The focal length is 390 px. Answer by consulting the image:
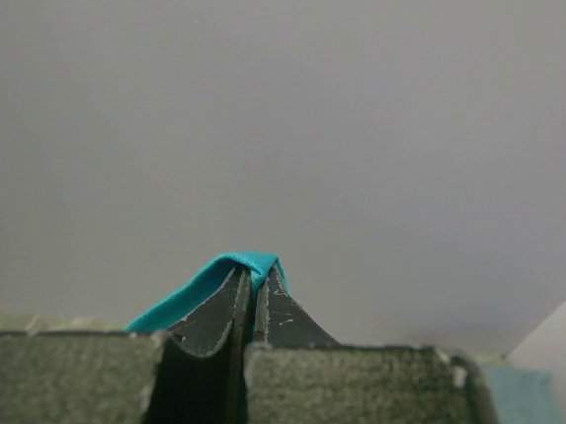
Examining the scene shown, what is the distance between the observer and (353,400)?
30mm

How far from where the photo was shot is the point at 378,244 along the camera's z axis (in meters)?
0.656

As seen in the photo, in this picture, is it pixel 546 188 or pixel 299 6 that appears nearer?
pixel 299 6

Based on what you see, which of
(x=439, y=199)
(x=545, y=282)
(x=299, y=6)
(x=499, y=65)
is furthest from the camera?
(x=545, y=282)

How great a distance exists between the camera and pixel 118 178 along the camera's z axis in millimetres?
523

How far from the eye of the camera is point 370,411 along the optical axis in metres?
0.030

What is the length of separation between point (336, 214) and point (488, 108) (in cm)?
25.8

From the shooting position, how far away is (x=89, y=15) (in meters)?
0.414

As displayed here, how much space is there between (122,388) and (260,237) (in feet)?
1.917

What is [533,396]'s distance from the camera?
0.785 m

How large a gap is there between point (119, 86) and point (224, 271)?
0.400 m

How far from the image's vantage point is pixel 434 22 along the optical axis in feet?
1.534

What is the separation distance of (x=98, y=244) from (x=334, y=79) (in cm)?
41.6

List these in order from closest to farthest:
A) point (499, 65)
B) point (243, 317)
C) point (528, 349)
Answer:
1. point (243, 317)
2. point (499, 65)
3. point (528, 349)

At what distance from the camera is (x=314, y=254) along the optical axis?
2.138ft

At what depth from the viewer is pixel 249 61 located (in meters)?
0.464

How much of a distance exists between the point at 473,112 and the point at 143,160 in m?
0.457

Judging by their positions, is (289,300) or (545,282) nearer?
(289,300)

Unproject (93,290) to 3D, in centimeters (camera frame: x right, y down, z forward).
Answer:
(-31.5, 13.0, 62.9)

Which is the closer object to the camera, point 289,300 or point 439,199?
point 289,300

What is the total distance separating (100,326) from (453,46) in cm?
70.6

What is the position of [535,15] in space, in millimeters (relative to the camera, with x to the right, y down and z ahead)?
(308, -240, 479)

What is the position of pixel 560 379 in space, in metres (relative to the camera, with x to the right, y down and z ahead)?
(0.576, 0.348, 0.796)
